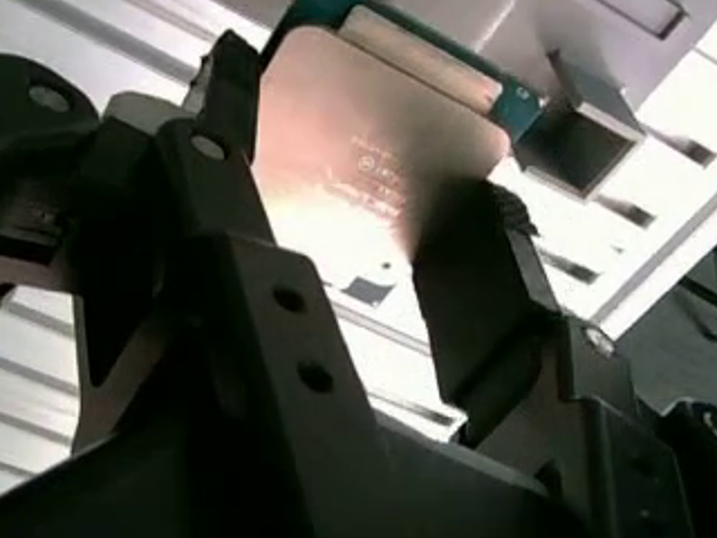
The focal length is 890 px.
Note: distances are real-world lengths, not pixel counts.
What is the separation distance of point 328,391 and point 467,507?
0.018 m

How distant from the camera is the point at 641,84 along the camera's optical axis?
37.5 centimetres

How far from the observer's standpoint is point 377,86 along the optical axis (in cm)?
13.9

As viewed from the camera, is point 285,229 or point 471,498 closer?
point 471,498

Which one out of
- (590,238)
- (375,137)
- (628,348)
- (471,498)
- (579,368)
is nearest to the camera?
(471,498)

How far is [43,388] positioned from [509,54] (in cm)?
29.9

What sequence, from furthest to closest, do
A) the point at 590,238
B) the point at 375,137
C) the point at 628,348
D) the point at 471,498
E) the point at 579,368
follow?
1. the point at 628,348
2. the point at 590,238
3. the point at 375,137
4. the point at 579,368
5. the point at 471,498

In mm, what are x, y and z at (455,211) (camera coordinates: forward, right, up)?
(155, 17, 10)

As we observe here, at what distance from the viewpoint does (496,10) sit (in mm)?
203

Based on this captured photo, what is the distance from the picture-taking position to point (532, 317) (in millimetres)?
128

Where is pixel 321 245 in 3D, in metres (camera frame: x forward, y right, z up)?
(0.158, -0.007, 0.004)

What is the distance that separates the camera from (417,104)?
5.56 inches

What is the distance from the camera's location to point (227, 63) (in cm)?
13.3

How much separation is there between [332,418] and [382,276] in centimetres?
8.8

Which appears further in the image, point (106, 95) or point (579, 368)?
point (106, 95)

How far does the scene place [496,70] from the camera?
14.2 centimetres

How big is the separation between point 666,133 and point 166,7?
224 mm

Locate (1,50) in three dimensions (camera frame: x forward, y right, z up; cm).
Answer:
(35.1, -14.7, 9.0)

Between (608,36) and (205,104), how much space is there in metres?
0.278

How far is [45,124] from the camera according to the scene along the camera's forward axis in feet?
0.319

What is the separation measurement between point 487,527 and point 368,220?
0.079m

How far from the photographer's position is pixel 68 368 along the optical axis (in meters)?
0.465

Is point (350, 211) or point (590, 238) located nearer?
point (350, 211)
